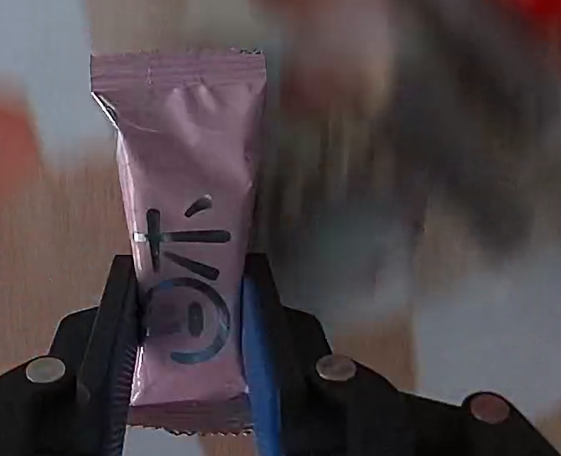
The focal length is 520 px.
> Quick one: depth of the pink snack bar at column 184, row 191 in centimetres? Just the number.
9.9
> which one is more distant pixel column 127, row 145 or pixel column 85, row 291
pixel column 85, row 291
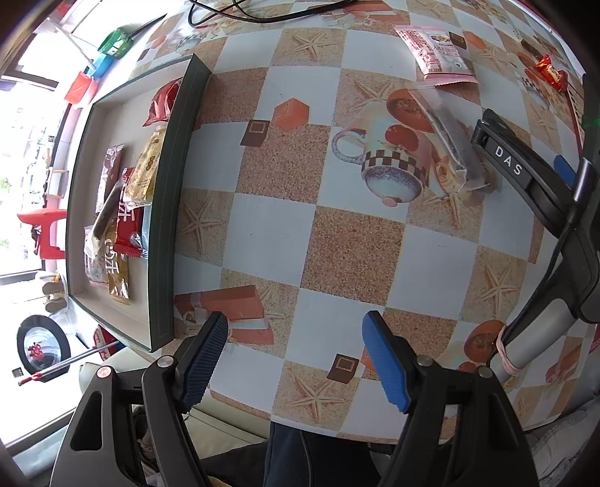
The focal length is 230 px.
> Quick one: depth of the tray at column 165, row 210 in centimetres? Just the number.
18.4
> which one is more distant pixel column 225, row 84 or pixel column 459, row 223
pixel column 225, row 84
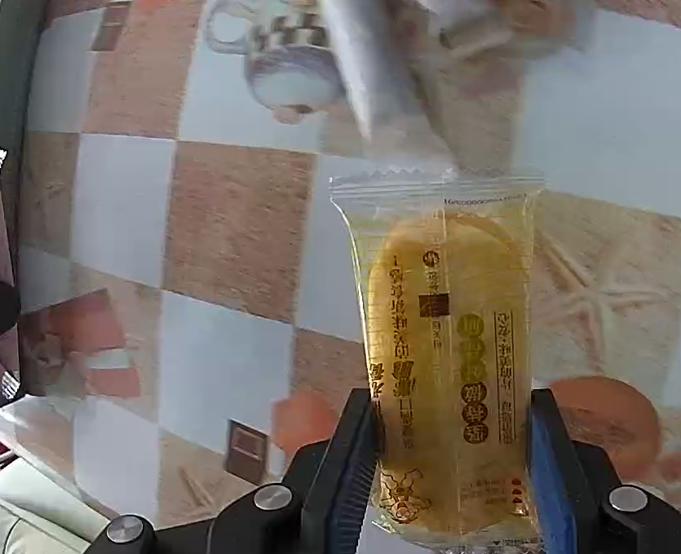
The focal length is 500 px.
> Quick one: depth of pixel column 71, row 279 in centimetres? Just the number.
24.7
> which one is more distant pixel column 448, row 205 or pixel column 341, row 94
pixel column 341, row 94
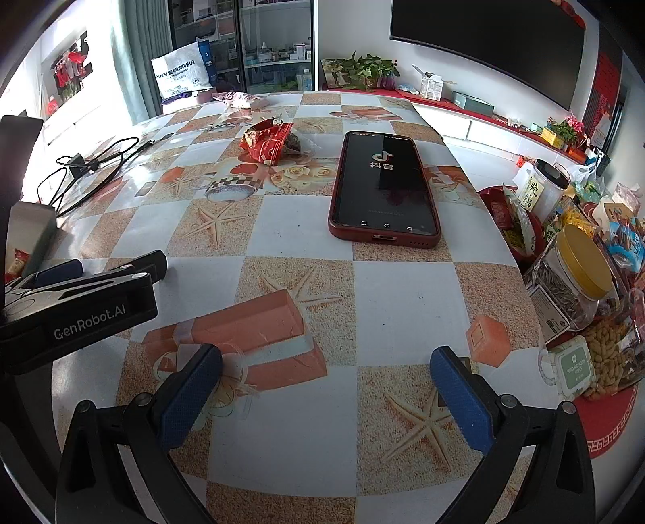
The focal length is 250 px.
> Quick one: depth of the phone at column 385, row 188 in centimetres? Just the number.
17.1
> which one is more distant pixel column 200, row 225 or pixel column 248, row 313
pixel column 200, row 225
